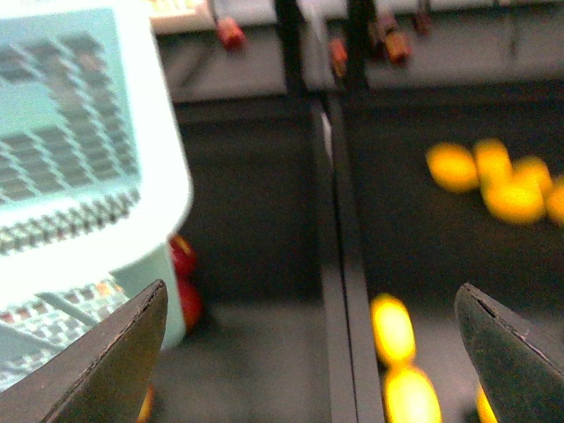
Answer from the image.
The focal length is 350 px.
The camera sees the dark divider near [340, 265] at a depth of 526 mm.
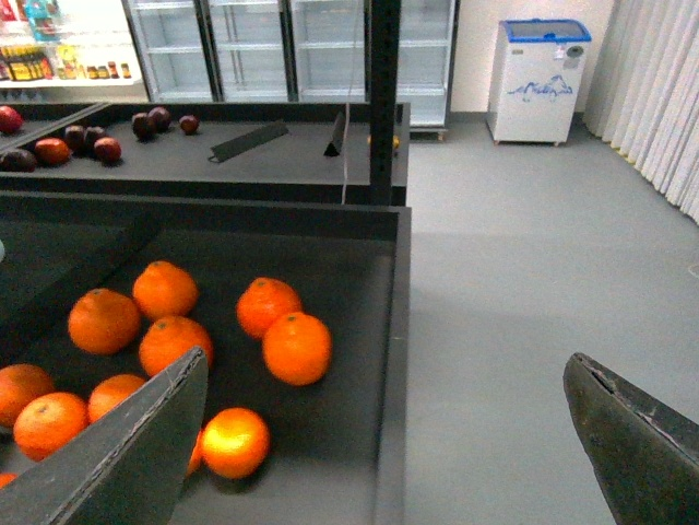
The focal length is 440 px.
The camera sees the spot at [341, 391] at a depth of 603 mm.
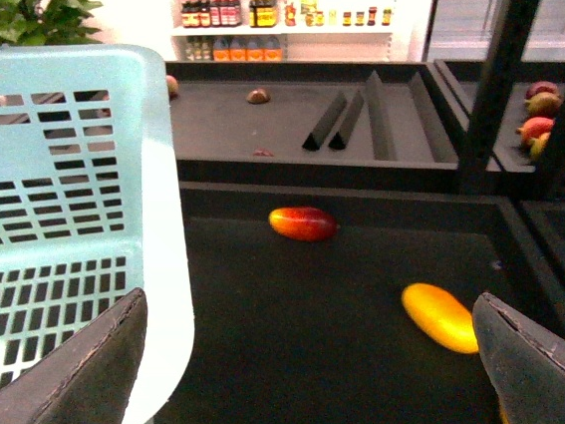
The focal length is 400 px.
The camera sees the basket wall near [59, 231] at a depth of 382 mm.
